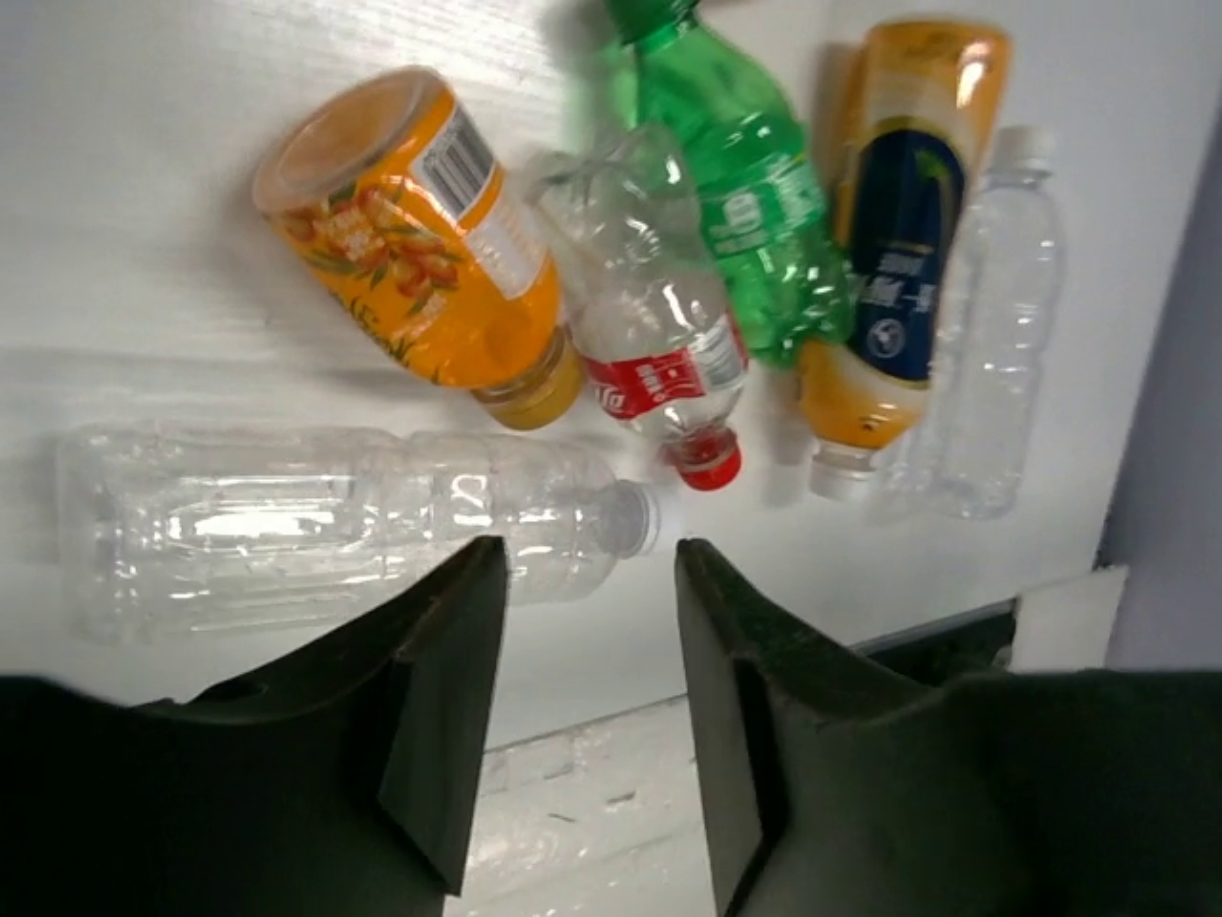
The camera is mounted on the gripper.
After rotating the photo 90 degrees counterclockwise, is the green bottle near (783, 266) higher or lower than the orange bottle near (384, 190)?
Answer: higher
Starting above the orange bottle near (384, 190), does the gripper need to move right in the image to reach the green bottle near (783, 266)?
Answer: yes
